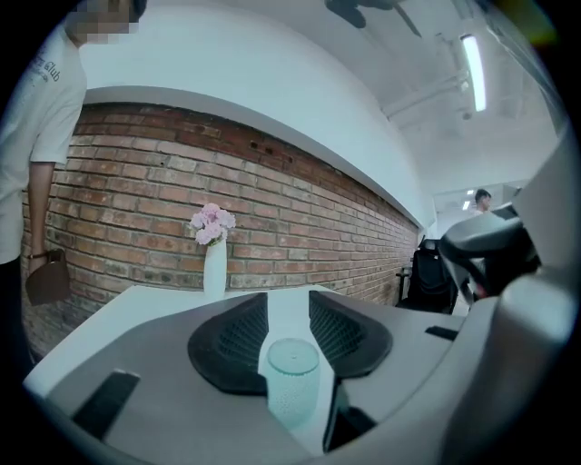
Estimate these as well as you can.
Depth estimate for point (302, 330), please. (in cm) 30.5 cm
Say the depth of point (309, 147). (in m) 0.610 m
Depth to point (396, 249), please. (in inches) 52.8 in
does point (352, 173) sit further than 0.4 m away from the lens yes
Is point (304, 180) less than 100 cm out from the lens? yes
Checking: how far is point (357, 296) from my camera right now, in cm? 88.0 cm
